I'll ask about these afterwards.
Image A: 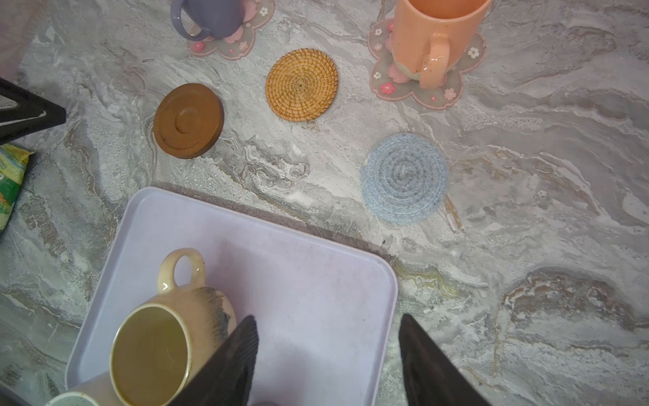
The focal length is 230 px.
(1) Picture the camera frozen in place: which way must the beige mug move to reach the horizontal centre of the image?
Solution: right
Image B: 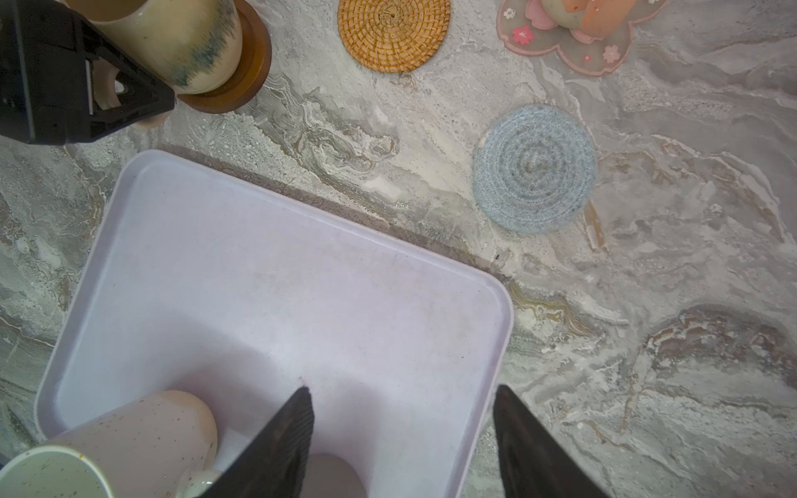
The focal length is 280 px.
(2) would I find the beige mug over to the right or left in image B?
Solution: left
